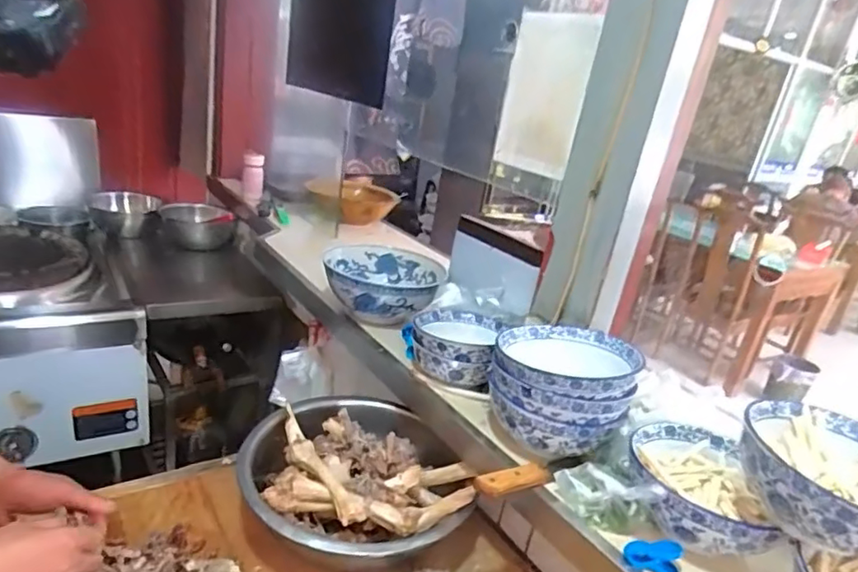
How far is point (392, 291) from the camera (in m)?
1.106
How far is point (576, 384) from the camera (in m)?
0.756
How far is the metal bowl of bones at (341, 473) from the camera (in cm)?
89.9
